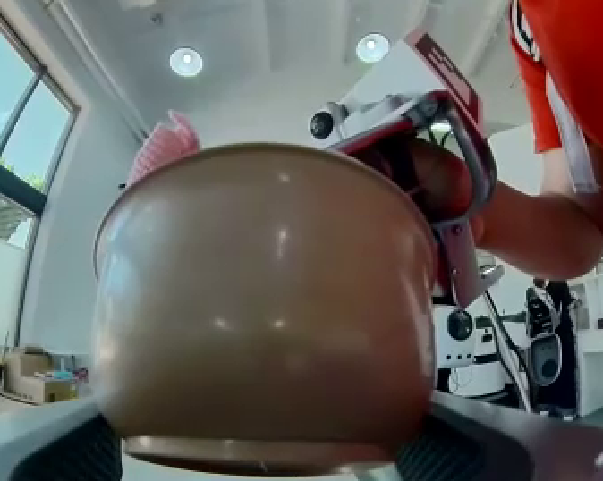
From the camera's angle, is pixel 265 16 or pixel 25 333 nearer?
pixel 25 333

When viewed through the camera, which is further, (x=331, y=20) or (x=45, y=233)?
(x=331, y=20)

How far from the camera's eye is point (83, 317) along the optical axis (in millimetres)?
3117

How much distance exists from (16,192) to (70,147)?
3.865 feet

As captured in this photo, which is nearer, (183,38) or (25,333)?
(25,333)

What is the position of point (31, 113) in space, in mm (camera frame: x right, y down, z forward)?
(-3608, -1890, 2474)

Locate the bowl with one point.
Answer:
(265, 308)

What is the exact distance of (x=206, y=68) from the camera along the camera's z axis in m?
4.83

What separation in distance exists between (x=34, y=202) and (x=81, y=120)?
5.273 feet

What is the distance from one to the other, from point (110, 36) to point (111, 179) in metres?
2.68

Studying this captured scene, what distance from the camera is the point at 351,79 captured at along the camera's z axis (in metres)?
5.41

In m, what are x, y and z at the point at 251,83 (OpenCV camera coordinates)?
(-0.966, -3.334, 5.250)

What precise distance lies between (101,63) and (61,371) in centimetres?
434.7

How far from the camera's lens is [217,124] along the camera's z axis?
4.90 m

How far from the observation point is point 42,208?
2.69 m

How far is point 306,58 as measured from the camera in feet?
17.04

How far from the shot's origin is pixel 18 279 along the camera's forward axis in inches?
89.34

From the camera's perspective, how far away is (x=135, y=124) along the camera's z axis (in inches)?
172.10
